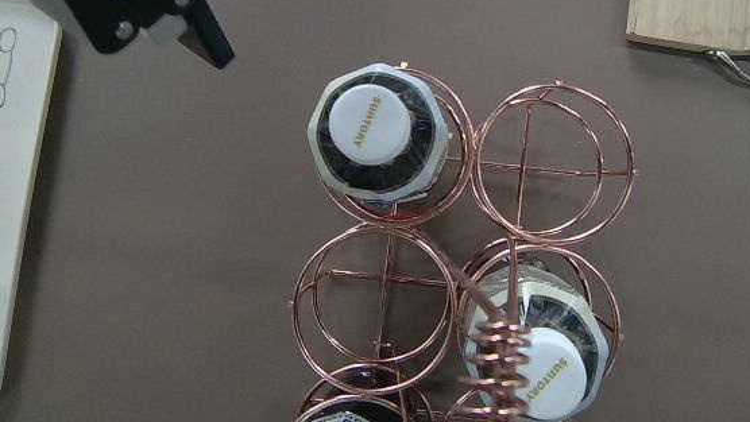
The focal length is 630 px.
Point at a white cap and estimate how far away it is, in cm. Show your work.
Pixel: (370, 120)
Endpoints: (341, 95), (399, 153)
Span in the image = sqrt((399 - 341)**2 + (153 - 95)**2) = 82 px
True span ~ 3.4 cm
Distance = focal length * true span / span in the image = 630 * 3.4 / 82 = 26.1 cm
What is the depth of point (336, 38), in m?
0.47
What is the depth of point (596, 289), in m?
0.45
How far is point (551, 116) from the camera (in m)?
0.47
